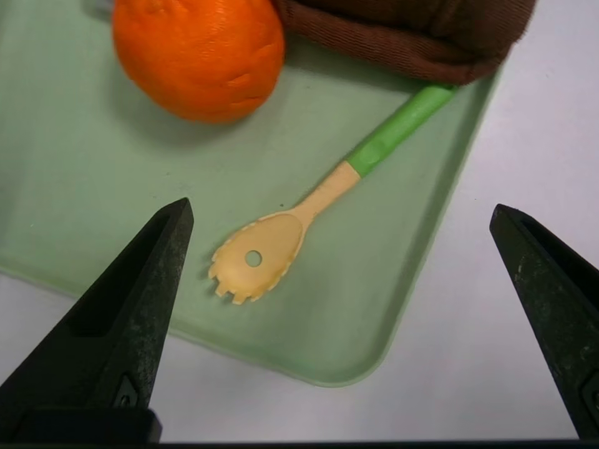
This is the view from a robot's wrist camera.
Q: distance between the surface at <361, 334> and the green-handled pasta spoon at <316, 204> in cm? Use a full sentence. The straight-line distance between the surface at <361, 334> and the green-handled pasta spoon at <316, 204> is 8.3 centimeters.
Between the surface at <18, 232> and the surface at <148, 294>, what's closest to the camera? Use a full sentence. From the camera's viewpoint, the closer of the surface at <18, 232> and the surface at <148, 294> is the surface at <148, 294>.
Check: the green-handled pasta spoon at <316, 204> nearer than 10 centimeters to camera? Return a boolean. false
Can you measure the surface at <491, 92> to the surface at <148, 294> in cm? Use a full sentence. The 3D distance between the surface at <491, 92> and the surface at <148, 294> comes to 21.7 centimeters.
I'd like the distance from the camera to the surface at <361, 334>. [cm] Use a full sentence. The estimated depth of the surface at <361, 334> from the camera is 23.8 centimeters.
Tell me which of the surface at <194, 398> and the surface at <436, 27> is more distant from the lens. Use a full sentence. Ranking the surface at <194, 398> and the surface at <436, 27> by depth, the farther comes out as the surface at <194, 398>.
Tell me the distance between the camera and the surface at <491, 92>. [cm] Use a full sentence. Looking through the camera, the surface at <491, 92> is about 22.4 centimeters away.
How far off is the surface at <375, 315> from whoever took this picture in cm? Use a full sentence. The camera is separated from the surface at <375, 315> by 23.8 centimeters.
